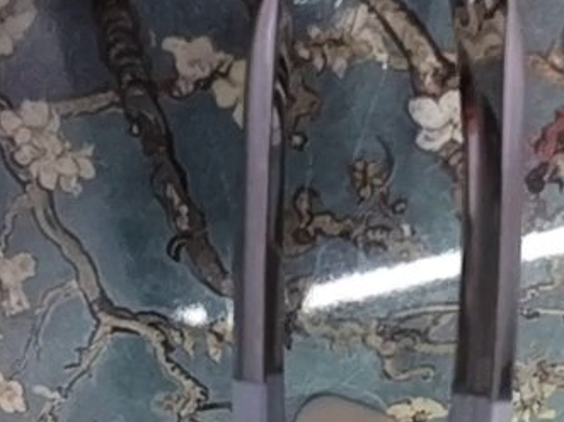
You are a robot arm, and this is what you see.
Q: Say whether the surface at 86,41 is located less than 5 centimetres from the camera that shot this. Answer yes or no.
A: No
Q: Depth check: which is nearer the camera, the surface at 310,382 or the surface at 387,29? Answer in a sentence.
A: Comparing the surface at 310,382 with the surface at 387,29, the nearer to the camera is the surface at 387,29.
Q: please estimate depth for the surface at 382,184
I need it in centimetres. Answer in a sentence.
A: The camera is separated from the surface at 382,184 by 13.6 centimetres.
